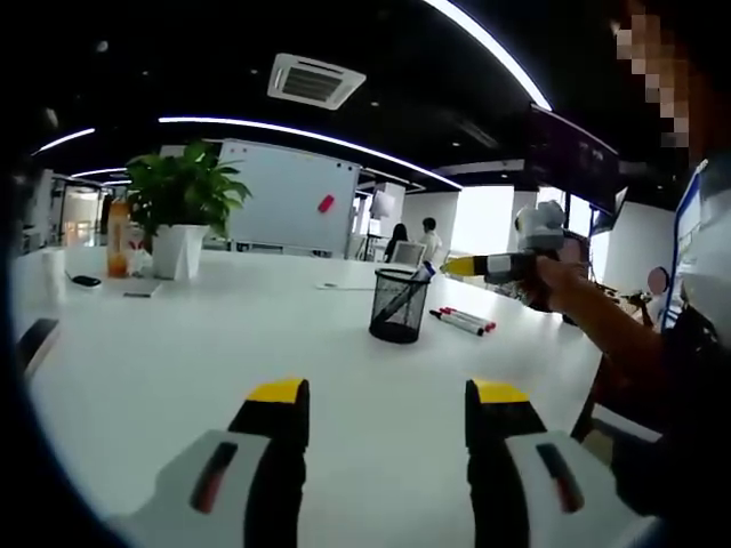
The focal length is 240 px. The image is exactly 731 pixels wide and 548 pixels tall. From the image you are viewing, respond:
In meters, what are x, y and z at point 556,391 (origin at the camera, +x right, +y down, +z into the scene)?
(0.240, 0.155, 0.236)

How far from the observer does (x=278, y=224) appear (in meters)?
1.294

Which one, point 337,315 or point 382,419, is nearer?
point 382,419

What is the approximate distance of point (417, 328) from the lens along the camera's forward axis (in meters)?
0.366

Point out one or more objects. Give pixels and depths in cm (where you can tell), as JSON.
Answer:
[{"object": "white table", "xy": [171, 377]}, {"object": "orange bottle", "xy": [118, 238]}, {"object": "phone", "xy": [86, 280]}, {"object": "black mesh pen holder", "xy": [400, 305]}, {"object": "potted plant", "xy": [183, 206], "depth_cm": 36.1}]

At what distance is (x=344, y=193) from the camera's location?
145.6 centimetres

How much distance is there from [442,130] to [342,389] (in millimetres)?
4098

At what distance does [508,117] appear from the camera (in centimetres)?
240.3

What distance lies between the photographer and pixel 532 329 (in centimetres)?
50.3

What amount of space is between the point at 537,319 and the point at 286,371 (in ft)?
2.247

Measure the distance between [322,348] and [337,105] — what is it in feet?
10.138

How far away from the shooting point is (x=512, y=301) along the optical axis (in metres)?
0.795

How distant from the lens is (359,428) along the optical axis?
172mm

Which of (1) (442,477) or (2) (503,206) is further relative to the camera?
(2) (503,206)

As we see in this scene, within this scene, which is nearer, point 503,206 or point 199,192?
point 199,192

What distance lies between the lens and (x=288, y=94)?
2072 mm

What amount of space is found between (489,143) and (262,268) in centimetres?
416.8

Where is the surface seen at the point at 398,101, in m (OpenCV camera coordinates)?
(0.236, -2.371, 2.616)
